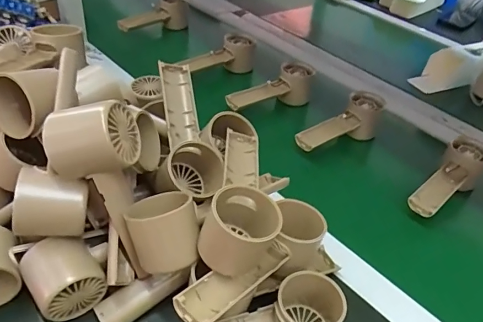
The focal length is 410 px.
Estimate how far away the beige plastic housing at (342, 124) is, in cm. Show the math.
Opposite edges: (305, 152), (380, 97)
True size ≈ 13.8 cm
Apparent size = √((380 − 305)² + (152 − 97)²) = 93 px
Depth = focal length × true size / apparent size = 410 × 13.8 / 93 = 60.8 cm
